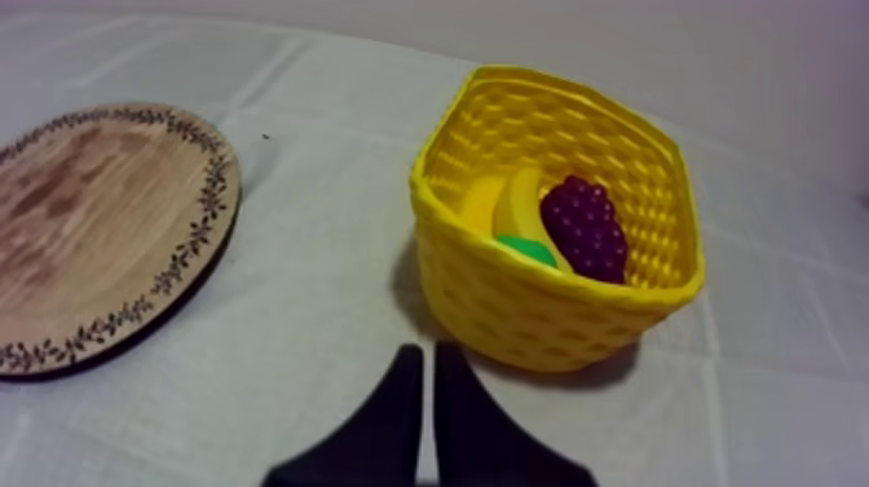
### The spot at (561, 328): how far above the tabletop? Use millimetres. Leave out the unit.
65

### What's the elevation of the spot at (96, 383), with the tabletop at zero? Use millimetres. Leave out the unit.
0

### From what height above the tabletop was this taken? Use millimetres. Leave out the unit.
268

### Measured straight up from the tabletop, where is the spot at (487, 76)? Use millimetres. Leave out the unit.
99

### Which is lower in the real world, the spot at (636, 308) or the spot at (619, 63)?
spot at (619, 63)

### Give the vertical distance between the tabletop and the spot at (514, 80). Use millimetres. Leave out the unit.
96

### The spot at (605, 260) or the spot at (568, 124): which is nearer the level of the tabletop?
spot at (605, 260)

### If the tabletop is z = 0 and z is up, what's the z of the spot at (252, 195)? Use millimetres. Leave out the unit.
0

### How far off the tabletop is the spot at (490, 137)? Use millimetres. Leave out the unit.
43

